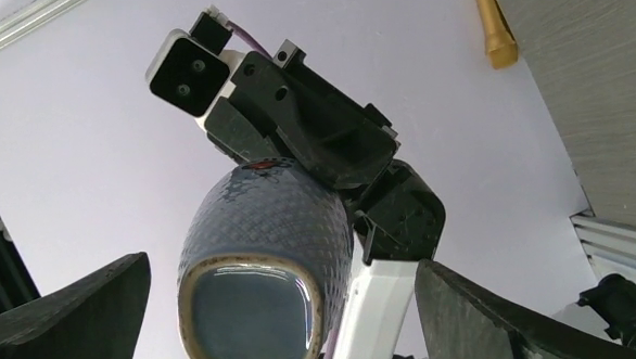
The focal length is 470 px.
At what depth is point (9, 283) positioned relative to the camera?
2781 millimetres

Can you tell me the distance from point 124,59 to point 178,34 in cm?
61.1

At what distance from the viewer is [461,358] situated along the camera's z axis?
0.355 ft

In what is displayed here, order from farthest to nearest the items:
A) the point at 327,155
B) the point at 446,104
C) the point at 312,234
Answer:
the point at 446,104, the point at 327,155, the point at 312,234

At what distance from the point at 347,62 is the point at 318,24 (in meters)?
0.081

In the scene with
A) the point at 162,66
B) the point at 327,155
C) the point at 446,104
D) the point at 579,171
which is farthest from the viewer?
the point at 446,104

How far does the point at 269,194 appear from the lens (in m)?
0.163

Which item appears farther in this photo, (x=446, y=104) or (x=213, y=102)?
(x=446, y=104)

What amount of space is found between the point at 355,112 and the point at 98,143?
707 mm

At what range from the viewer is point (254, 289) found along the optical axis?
12.9cm

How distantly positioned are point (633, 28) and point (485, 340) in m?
0.519

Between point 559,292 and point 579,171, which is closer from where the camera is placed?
point 579,171

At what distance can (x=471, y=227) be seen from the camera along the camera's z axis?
0.831 metres

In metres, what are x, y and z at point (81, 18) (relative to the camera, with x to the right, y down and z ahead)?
(-0.420, -0.285, 0.824)

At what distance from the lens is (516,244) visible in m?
0.832

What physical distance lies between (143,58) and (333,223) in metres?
0.768

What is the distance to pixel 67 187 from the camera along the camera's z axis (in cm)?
84.1

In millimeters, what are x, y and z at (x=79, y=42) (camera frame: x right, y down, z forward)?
(-426, -244, 827)

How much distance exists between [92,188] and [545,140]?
2.637 feet

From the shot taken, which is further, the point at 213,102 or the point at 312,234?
the point at 213,102

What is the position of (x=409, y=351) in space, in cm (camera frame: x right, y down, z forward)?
(16.4, 31.1, 83.5)

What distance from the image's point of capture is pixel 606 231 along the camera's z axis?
2.387 feet

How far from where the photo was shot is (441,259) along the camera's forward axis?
83.5cm
